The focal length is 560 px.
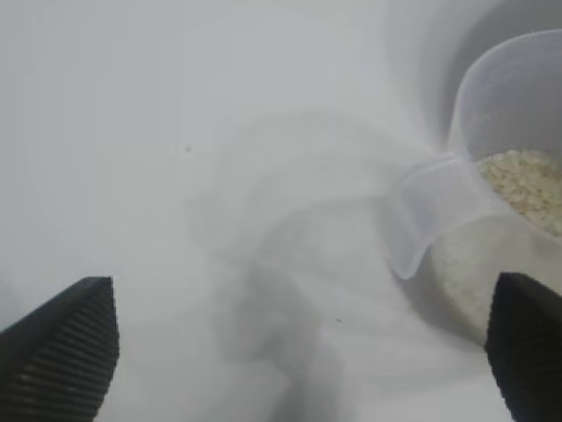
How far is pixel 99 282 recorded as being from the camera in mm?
118

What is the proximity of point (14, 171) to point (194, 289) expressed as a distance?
0.308ft

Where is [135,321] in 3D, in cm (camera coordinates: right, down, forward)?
(-5.0, 3.8, 19.7)

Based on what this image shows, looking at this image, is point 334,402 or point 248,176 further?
point 248,176

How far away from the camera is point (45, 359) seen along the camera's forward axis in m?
0.097

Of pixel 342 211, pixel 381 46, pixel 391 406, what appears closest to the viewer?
pixel 391 406

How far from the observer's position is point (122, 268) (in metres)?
0.208

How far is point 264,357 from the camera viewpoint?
189 mm

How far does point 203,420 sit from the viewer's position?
0.180 metres

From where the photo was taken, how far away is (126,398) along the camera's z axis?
0.605 ft

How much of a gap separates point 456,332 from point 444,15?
16.2cm

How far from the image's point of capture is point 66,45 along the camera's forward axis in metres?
0.272

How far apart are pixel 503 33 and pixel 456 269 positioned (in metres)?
0.143

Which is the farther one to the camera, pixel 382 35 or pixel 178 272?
pixel 382 35

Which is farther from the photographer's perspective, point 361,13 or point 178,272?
point 361,13

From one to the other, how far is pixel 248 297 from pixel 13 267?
86mm

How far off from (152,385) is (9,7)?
212 mm

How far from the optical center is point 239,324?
19.5 cm

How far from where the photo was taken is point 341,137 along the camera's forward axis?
0.772 feet

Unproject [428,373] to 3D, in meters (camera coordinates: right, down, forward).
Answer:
(0.048, 0.053, 0.184)

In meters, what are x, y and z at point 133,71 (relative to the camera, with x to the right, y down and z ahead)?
(-0.068, -0.064, 0.260)

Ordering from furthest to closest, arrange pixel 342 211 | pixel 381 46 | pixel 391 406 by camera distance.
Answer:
pixel 381 46 → pixel 342 211 → pixel 391 406

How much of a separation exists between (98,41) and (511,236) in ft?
0.677
